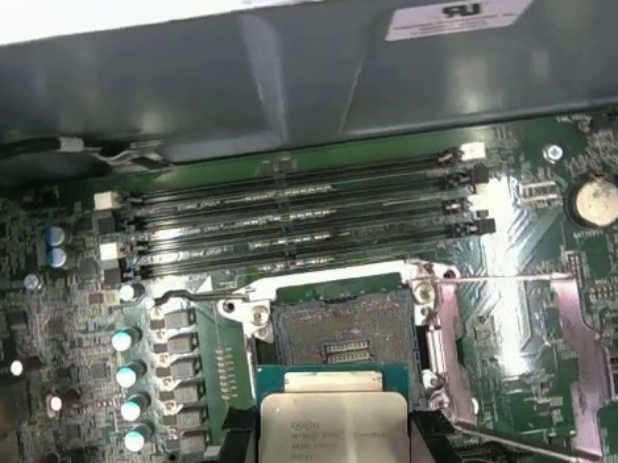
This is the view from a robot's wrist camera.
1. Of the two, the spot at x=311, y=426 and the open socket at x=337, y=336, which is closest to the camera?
The spot at x=311, y=426 is nearer.
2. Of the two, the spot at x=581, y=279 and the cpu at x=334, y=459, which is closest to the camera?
The cpu at x=334, y=459 is nearer.
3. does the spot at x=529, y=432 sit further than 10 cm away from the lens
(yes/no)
yes
